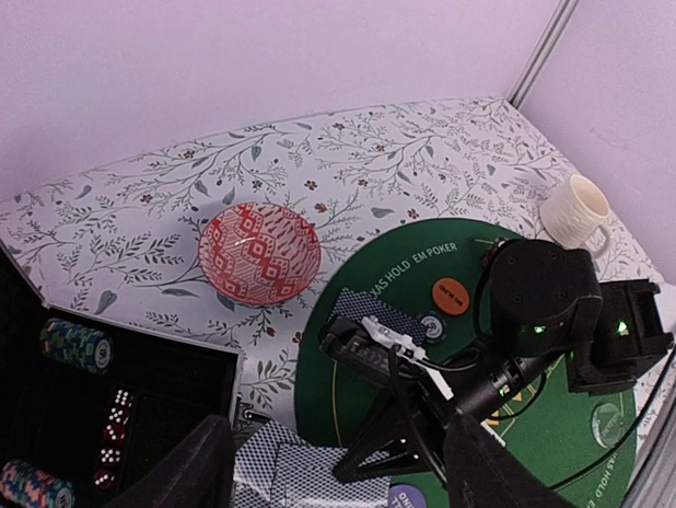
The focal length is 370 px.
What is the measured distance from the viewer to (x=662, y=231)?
597 millimetres

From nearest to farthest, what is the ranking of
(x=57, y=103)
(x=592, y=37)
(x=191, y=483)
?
1. (x=191, y=483)
2. (x=57, y=103)
3. (x=592, y=37)

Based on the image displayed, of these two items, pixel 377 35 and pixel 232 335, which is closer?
pixel 232 335

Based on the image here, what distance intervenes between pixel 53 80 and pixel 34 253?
7.84 inches

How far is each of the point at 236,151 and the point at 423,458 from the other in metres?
0.435

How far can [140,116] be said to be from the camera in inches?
16.09

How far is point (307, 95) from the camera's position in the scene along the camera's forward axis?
0.535 m

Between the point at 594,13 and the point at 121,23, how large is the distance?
0.876 metres

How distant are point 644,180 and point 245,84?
0.805m

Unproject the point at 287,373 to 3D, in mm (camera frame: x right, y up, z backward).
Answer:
(-48, -114, -342)

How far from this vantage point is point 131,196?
0.413 meters

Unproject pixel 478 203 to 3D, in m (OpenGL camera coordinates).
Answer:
(0.215, 0.077, -0.541)

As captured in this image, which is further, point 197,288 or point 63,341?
point 197,288

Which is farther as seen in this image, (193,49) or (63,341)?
(193,49)

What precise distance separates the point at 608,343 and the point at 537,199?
435mm

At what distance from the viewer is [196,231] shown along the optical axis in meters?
0.406

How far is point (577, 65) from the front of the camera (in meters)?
0.654

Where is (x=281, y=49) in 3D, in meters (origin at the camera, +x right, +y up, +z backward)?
(-0.075, 0.271, -0.442)

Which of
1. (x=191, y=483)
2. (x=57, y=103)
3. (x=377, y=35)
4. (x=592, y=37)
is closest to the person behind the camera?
(x=191, y=483)

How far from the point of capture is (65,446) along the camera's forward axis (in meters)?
0.236

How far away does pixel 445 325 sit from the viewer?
15.82 inches

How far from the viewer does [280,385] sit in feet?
1.095

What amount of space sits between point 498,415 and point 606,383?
0.556 feet
